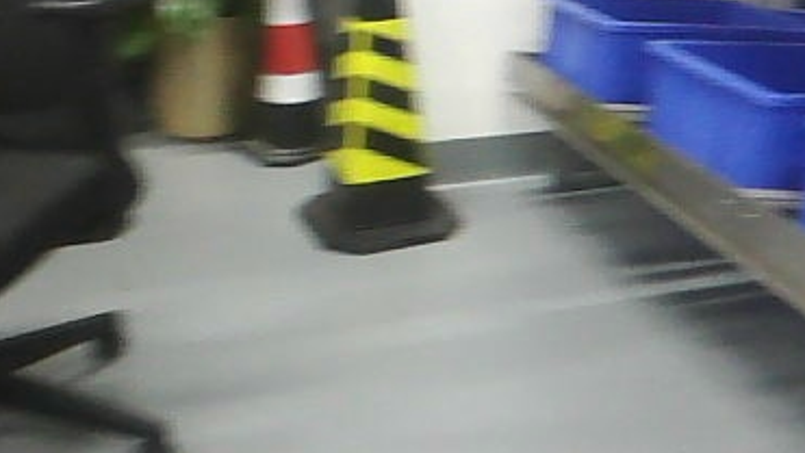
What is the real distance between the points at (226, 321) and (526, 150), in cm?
96.8
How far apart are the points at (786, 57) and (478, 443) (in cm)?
91.3
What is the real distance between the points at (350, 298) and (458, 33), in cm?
75.4
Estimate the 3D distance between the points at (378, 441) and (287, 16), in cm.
143.8
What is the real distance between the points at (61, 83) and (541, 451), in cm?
90.3
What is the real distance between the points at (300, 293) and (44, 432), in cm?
58.2
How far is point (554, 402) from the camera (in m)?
1.762
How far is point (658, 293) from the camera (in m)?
2.039
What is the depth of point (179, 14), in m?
2.700
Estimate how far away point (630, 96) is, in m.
2.043
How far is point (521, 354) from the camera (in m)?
1.927
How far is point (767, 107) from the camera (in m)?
1.609
